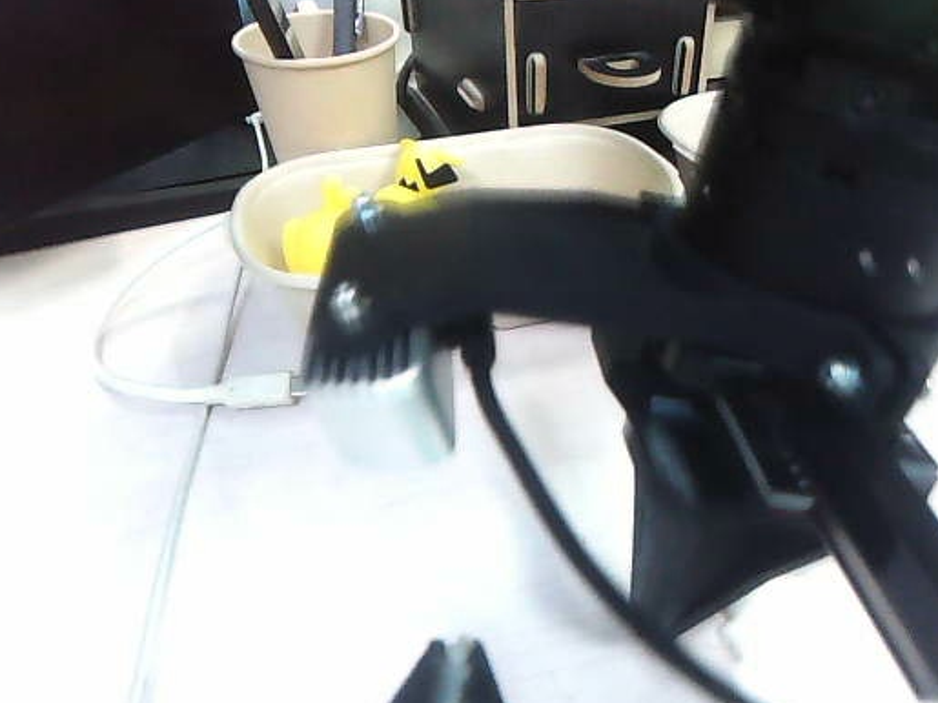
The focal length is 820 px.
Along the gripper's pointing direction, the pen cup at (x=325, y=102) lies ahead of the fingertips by 30.2 centimeters.
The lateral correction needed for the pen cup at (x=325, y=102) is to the left.
